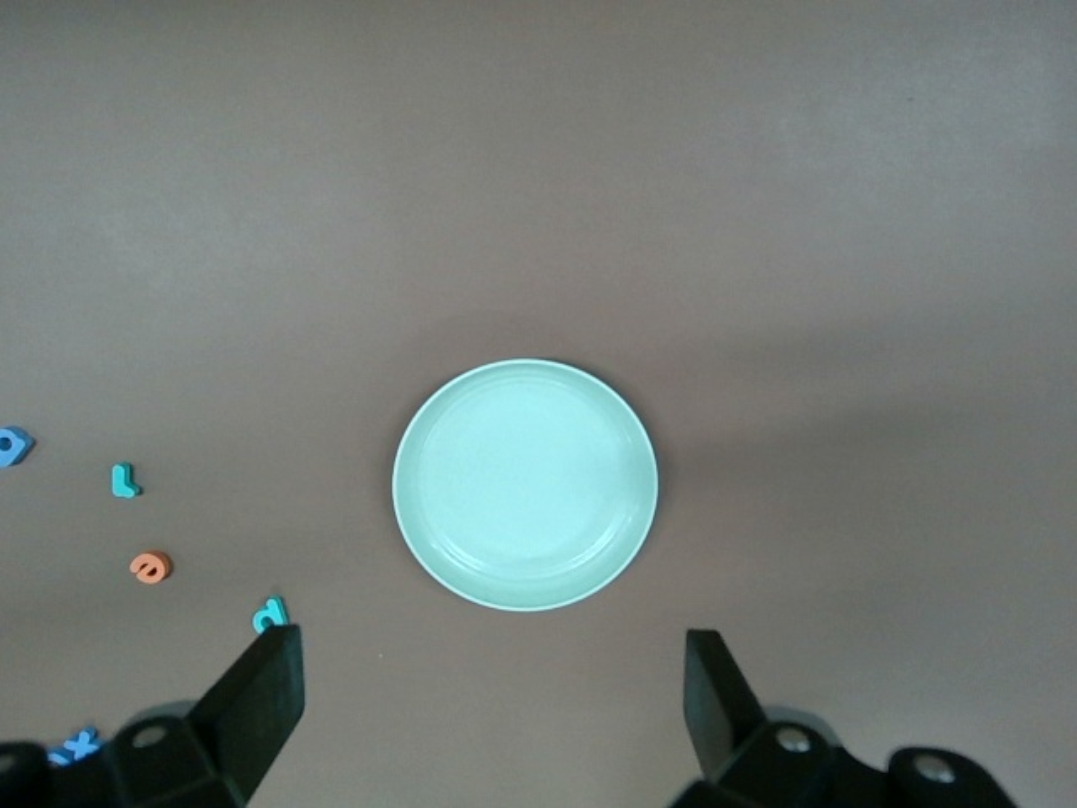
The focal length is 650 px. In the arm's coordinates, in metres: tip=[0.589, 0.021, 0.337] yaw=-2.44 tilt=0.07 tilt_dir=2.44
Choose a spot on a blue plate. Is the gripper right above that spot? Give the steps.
Blue plate: pixel (525, 472)
Where the gripper would land: (518, 403)
Offset right in the picture ≈ 0.005 m
Offset up in the picture ≈ -0.055 m
Picture right, in the arm's axes = (cos(yaw), sin(yaw)) = (cos(-2.44), sin(-2.44)) = (-0.764, -0.645)
Picture up, in the arm's axes = (-sin(yaw), cos(yaw)) = (0.645, -0.764)
Move = offset right × picture right + offset up × picture up = 0.005 × (-0.764, -0.645) + (-0.055) × (0.645, -0.764) = (-0.039, 0.039) m
New position = tip + move = (0.589, 0.021) + (-0.039, 0.039) = (0.550, 0.060) m
Length of the move = √((-0.039)² + 0.039²) = 0.055 m
Lined up (within 0.02 m)? 0.055 ≥ 0.02, so no
